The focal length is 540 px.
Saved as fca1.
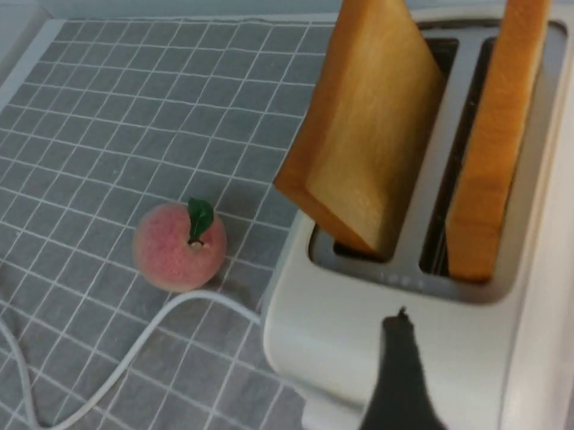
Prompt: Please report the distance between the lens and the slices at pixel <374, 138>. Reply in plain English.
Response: The distance from the camera to the slices at pixel <374, 138> is 24.7cm.

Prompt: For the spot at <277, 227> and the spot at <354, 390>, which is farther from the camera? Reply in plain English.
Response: Between the spot at <277, 227> and the spot at <354, 390>, the more distant from the lens is the spot at <277, 227>.

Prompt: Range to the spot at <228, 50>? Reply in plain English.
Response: From where the picture was taken, the spot at <228, 50> is about 64.6cm away.

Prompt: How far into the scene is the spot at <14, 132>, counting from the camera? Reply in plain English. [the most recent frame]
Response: The image puts the spot at <14, 132> at a depth of 77.6cm.

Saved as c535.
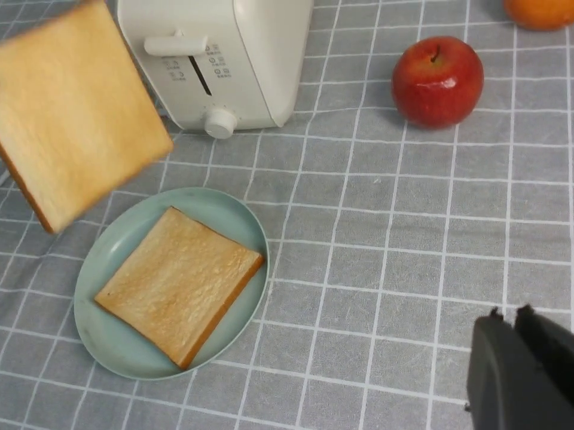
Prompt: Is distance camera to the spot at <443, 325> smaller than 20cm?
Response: no

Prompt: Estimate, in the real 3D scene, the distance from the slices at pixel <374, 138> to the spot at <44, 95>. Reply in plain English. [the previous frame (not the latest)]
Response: As the crow flies, the slices at pixel <374, 138> to the spot at <44, 95> is 67.9cm.

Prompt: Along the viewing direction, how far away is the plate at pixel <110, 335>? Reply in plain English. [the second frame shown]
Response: The camera depth at the plate at pixel <110, 335> is 49.3cm.

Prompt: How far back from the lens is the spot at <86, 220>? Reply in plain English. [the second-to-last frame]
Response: The z-distance from the camera to the spot at <86, 220> is 61.0cm.

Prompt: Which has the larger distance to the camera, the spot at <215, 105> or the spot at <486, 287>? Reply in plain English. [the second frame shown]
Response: Out of the spot at <215, 105> and the spot at <486, 287>, the one further from the camera is the spot at <215, 105>.

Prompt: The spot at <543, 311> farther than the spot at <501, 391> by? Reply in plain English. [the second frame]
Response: The difference in camera distance, the spot at <543, 311> minus the spot at <501, 391>, is 32.5cm.

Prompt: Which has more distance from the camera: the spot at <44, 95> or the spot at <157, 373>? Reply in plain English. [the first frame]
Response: Comparing how far the spot at <157, 373> and the spot at <44, 95> are from the camera, the farther is the spot at <44, 95>.

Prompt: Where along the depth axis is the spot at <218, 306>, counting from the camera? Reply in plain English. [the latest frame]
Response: From where the picture was taken, the spot at <218, 306> is about 46.1cm away.

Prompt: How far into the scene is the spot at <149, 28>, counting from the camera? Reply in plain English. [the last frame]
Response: The distance from the camera to the spot at <149, 28> is 45.3cm.

